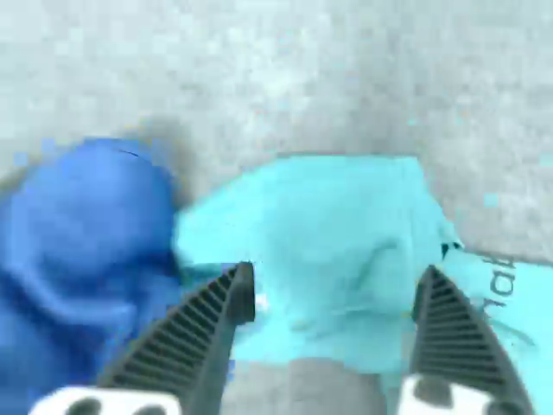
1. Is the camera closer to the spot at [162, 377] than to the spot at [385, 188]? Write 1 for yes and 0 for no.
1
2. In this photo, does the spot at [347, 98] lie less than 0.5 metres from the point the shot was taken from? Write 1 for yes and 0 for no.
1
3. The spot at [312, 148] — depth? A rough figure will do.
0.22 metres
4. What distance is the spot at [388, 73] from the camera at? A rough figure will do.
0.23 metres
